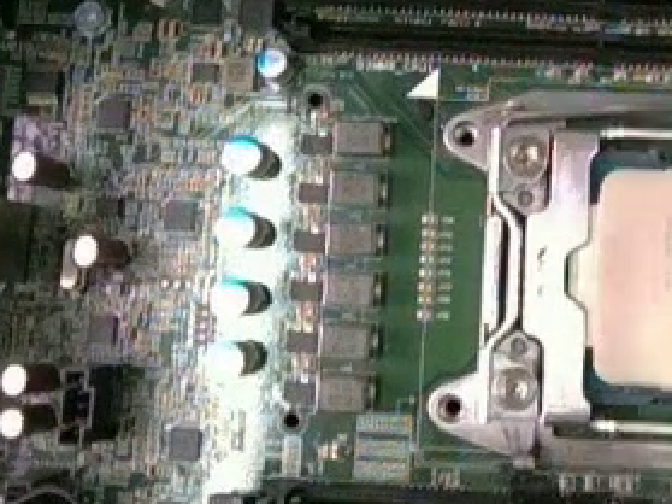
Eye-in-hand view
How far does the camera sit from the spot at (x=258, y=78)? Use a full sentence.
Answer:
Relative to the camera, the spot at (x=258, y=78) sits at a depth of 20.6 centimetres.
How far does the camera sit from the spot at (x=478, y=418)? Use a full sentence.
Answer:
Relative to the camera, the spot at (x=478, y=418) sits at a depth of 19.2 centimetres.
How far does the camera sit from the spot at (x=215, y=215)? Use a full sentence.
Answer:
Relative to the camera, the spot at (x=215, y=215) sits at a depth of 20.6 centimetres.
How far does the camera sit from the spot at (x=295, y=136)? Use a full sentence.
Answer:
Relative to the camera, the spot at (x=295, y=136) sits at a depth of 20.4 centimetres.
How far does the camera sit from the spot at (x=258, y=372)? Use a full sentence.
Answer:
Relative to the camera, the spot at (x=258, y=372) sits at a depth of 20.3 centimetres.
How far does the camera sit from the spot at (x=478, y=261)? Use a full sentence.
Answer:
Relative to the camera, the spot at (x=478, y=261) sits at a depth of 19.6 centimetres.
